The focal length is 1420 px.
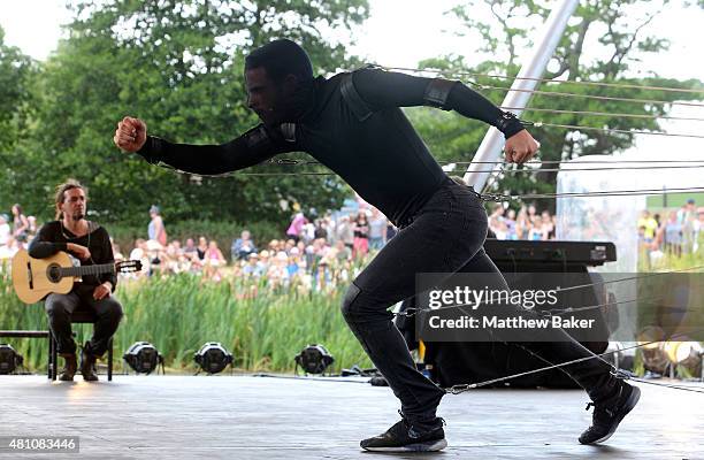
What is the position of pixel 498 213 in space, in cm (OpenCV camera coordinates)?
(196, -22, 1895)

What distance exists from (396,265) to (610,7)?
31.1 meters

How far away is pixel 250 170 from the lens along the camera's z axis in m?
33.5

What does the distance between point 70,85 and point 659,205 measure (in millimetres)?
15995

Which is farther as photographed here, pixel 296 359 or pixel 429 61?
pixel 429 61

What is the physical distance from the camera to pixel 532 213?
20.8 metres

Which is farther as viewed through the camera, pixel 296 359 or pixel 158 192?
pixel 158 192

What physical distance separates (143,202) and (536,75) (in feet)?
92.3

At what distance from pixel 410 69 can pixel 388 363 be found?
1.08m

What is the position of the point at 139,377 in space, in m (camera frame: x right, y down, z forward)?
(-1.51, 1.05, 10.09)

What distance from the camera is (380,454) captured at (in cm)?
476

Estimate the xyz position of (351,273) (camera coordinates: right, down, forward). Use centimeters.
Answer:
(-1, 41, 1362)

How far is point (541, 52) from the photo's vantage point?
9812mm

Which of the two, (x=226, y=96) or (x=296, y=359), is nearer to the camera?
(x=296, y=359)

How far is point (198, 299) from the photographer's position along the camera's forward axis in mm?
12359

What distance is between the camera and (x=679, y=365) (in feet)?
38.1

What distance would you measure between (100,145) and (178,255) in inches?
761

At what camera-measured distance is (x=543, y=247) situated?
29.5 feet

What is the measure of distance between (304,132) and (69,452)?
1.33 metres

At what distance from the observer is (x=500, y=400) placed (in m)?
7.89

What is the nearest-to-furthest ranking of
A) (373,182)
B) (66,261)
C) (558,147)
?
(373,182), (66,261), (558,147)

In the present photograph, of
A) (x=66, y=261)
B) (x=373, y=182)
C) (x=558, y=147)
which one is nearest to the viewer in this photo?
(x=373, y=182)

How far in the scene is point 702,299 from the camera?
1099 cm
